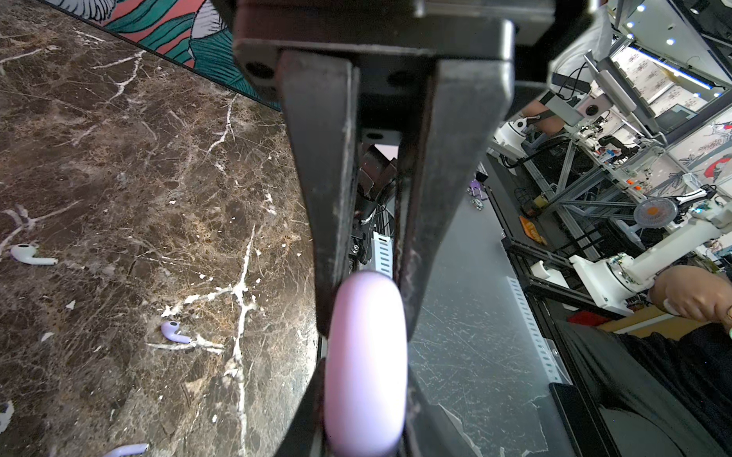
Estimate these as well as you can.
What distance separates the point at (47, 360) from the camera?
228 millimetres.
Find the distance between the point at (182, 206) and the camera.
364 millimetres.
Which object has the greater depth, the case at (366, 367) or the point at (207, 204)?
The point at (207, 204).
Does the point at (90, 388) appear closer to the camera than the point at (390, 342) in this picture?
No.
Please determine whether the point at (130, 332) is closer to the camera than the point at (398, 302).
No.
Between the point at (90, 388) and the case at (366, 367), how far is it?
314 millimetres.
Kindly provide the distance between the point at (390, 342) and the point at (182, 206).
401 millimetres.
